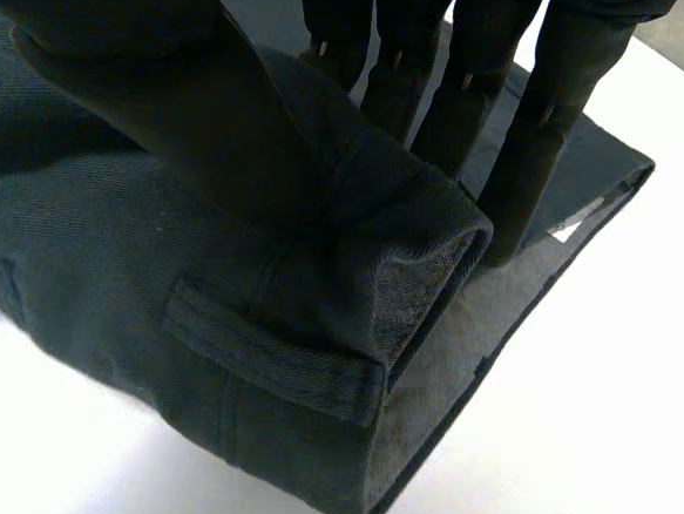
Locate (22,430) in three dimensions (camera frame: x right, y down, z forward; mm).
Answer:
(-165, 89, 239)

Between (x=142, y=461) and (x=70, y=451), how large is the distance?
3.6cm

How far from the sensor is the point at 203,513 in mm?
236

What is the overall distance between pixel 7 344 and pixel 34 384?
0.029 meters

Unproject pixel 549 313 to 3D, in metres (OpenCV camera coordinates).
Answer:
(0.143, 0.039, 0.317)

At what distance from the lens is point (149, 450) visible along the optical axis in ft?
0.803

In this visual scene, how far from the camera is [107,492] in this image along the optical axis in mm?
233

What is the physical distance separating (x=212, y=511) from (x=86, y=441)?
0.075 metres

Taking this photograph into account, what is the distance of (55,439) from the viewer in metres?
0.239

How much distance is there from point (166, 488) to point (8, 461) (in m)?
0.078

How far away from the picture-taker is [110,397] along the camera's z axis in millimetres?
253

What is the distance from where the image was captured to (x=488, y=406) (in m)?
0.283

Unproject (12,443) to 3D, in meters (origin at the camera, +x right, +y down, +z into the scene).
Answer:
(-0.167, 0.095, 0.235)

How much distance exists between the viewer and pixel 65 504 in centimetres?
22.7

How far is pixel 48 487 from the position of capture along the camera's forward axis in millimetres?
229

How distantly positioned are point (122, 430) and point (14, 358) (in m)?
0.073

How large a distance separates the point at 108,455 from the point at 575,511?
0.261 meters

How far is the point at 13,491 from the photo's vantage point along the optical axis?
0.227m
